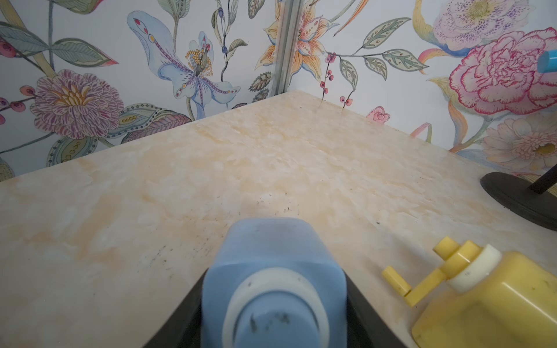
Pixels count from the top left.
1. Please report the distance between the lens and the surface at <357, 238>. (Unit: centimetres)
20.6
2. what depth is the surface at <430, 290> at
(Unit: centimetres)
13.6
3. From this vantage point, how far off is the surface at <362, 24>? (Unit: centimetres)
43.1
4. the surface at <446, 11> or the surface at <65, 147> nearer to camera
surface at <65, 147>
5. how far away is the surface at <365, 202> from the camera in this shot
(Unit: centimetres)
25.1
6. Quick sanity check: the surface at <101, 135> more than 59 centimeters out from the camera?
No
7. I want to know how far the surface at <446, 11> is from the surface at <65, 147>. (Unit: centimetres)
64.5
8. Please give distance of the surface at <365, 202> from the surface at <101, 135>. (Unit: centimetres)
38.3
